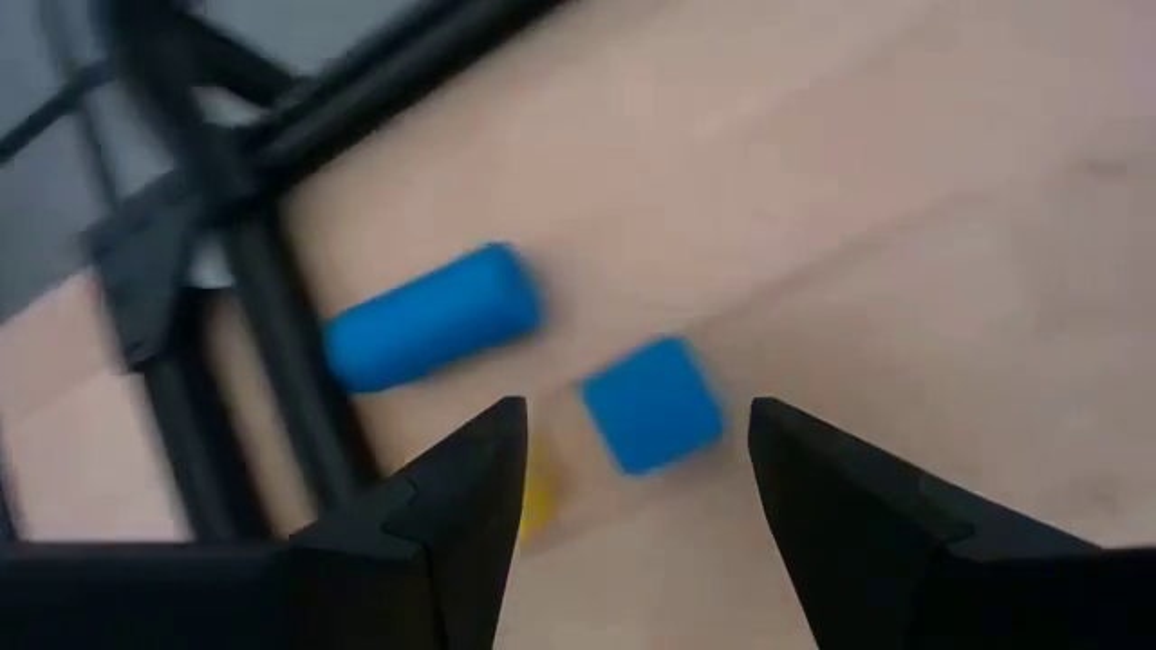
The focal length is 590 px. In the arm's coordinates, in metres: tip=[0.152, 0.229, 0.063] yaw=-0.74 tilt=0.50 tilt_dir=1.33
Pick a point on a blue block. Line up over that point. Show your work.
Blue block: at (656, 412)
Going straight down, the gripper lands at: (664, 419)
Error right in the image ≈ -0.001 m
Error up in the image ≈ 0.001 m
Image right, in the arm's axes = (cos(yaw), sin(yaw)) = (cos(-0.74), sin(-0.74)) = (0.738, -0.674)
Image up, in the arm's axes = (-sin(yaw), cos(yaw)) = (0.674, 0.738)
Move = error right × image right + error up × image up = -0.001 × (0.738, -0.674) + 0.001 × (0.674, 0.738) = (0.000, 0.001) m
Goal = tip + move = (0.152, 0.229) + (0.000, 0.001) = (0.152, 0.230) m
Length of the move = √(0.000² + 0.001²) = 0.001 m
Lined up already (within 0.02 m)? 0.001 < 0.02, so yes
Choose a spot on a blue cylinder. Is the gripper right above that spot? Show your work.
Blue cylinder: at (466, 307)
Going straight down, the gripper lands at: (664, 419)
Error right in the image ≈ -0.057 m
Error up in the image ≈ 0.031 m
Image right, in the arm's axes = (cos(yaw), sin(yaw)) = (cos(-0.74), sin(-0.74)) = (0.738, -0.674)
Image up, in the arm's axes = (-sin(yaw), cos(yaw)) = (0.674, 0.738)
Move = error right × image right + error up × image up = -0.057 × (0.738, -0.674) + 0.031 × (0.674, 0.738) = (-0.021, 0.061) m
Goal = tip + move = (0.152, 0.229) + (-0.021, 0.061) = (0.131, 0.290) m
Length of the move = √((-0.021)² + 0.061²) = 0.065 m
Lined up (within 0.02 m)? 0.065 ≥ 0.02, so no
